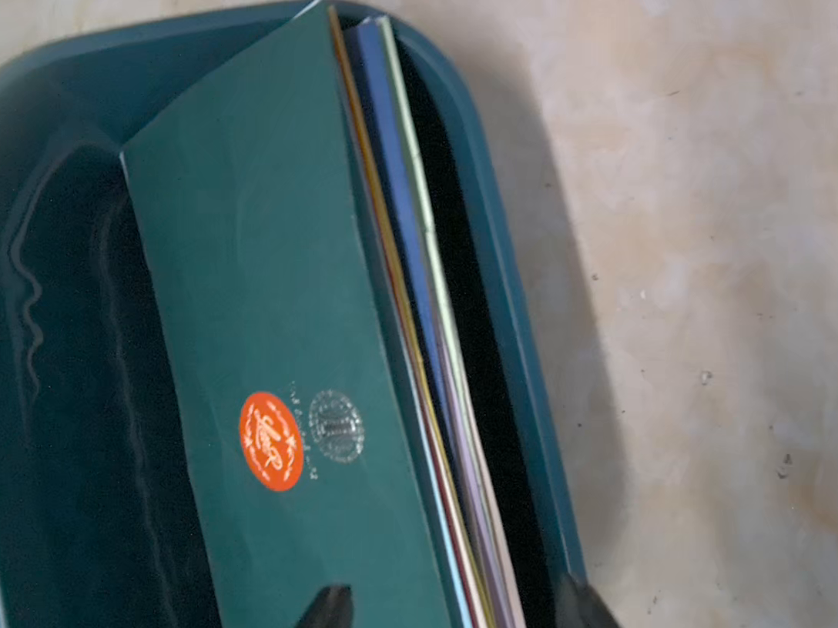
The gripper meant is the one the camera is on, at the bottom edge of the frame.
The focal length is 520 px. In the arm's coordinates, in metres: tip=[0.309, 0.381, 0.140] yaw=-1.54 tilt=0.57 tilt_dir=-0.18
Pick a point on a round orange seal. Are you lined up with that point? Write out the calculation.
Round orange seal: at (266, 422)
Going straight down, the gripper lands at: (419, 542)
Gap right in the picture ≈ -0.045 m
Gap up in the picture ≈ 0.027 m
Picture right, in the arm's axes = (cos(yaw), sin(yaw)) = (cos(-1.54), sin(-1.54)) = (0.031, -1.000)
Picture up, in the arm's axes = (-sin(yaw), cos(yaw)) = (1.000, 0.031)
Move = gap right × picture right + gap up × picture up = -0.045 × (0.031, -1.000) + 0.027 × (1.000, 0.031) = (0.026, 0.046) m
New position = tip + move = (0.309, 0.381) + (0.026, 0.046) = (0.335, 0.427) m
Distance to move = √(0.026² + 0.046²) = 0.053 m
Lined up (within 0.02 m)? 0.053 ≥ 0.02, so no
